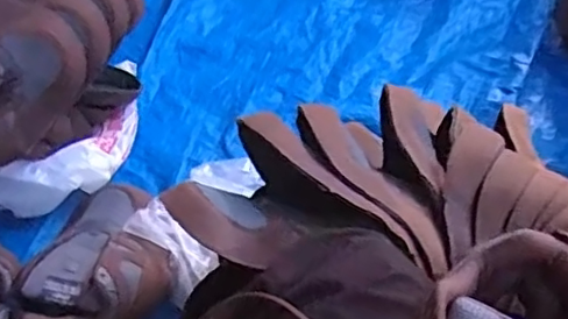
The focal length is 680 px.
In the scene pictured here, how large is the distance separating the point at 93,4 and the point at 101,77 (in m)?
0.233

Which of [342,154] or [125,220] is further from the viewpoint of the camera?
[125,220]

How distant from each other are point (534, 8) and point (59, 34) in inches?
28.92

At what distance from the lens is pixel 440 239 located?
0.542m

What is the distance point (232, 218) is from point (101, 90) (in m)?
0.518

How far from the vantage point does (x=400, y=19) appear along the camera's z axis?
108.4cm

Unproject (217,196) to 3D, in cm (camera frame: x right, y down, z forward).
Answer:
(-5.7, 3.1, 56.0)

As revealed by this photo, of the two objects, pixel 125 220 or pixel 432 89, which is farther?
pixel 432 89

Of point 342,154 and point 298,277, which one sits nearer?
point 298,277

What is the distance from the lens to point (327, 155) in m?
0.573

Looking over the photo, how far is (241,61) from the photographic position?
102.4 centimetres

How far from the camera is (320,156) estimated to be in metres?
0.578

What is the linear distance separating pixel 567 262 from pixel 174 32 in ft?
2.532

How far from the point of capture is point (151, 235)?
0.780 meters

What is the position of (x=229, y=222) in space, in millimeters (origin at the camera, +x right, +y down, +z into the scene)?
(-44, 51, 535)

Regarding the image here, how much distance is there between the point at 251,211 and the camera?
1.808 feet

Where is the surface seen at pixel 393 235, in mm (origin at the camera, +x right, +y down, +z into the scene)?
(83, 59, 530)

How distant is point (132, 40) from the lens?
102.1 centimetres

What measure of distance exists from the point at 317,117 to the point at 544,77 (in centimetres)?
52.8

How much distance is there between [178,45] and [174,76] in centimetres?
5.4

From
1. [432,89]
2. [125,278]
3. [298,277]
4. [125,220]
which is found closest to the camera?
[298,277]

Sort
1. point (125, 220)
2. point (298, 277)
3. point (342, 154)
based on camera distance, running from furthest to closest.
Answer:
point (125, 220) > point (342, 154) > point (298, 277)

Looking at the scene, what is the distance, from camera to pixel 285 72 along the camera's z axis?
3.327 ft
